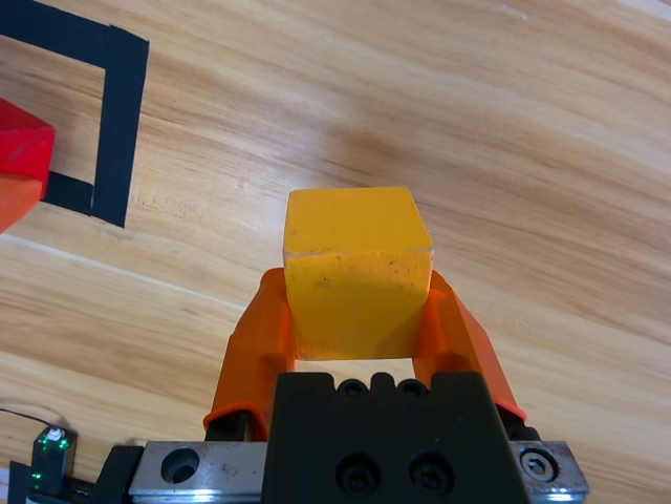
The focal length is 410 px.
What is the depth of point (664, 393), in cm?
27.1
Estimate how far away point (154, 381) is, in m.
0.28
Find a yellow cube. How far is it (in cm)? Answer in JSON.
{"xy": [358, 244], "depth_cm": 11.0}
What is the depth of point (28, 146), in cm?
18.5
